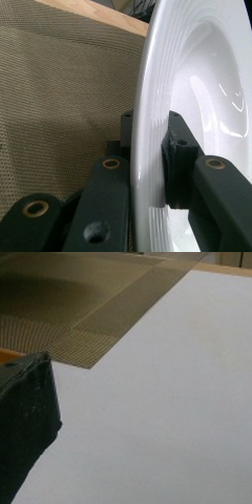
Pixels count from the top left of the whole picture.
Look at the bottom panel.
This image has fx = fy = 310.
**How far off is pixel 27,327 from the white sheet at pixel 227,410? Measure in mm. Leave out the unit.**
210

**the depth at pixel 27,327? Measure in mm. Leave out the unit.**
315

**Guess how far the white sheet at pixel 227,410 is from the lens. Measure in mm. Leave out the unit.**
199

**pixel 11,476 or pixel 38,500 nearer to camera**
pixel 11,476

